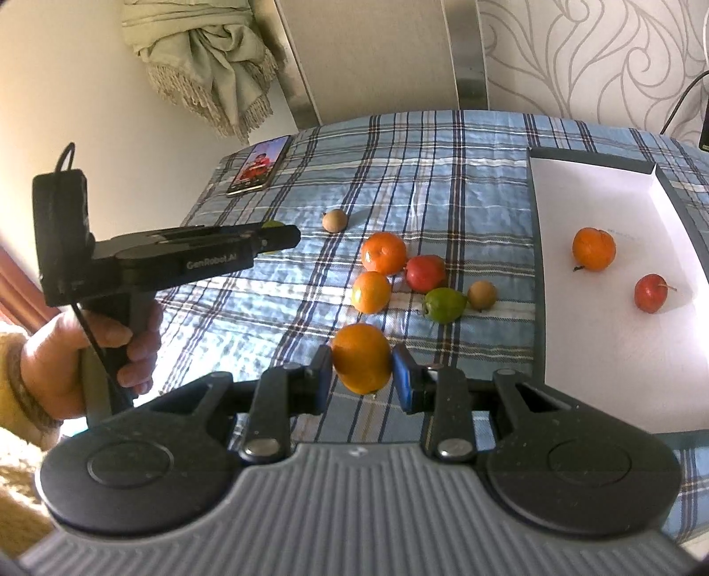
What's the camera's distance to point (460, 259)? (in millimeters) The camera is 283 mm from point (460, 259).
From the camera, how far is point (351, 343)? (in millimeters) 127 mm from the camera.
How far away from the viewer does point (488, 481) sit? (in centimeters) Depth: 4.6 cm.
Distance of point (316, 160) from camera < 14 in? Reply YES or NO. NO.
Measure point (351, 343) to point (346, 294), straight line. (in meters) approx 0.163 m
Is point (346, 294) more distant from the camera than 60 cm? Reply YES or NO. NO.
